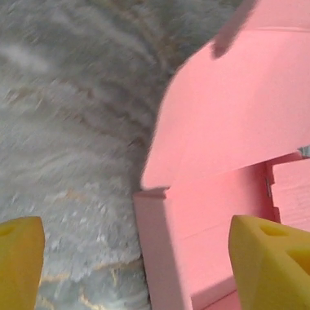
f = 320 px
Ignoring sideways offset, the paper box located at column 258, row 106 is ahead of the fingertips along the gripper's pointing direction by 0.112 metres.
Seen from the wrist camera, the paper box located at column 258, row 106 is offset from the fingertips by 0.076 metres to the right.
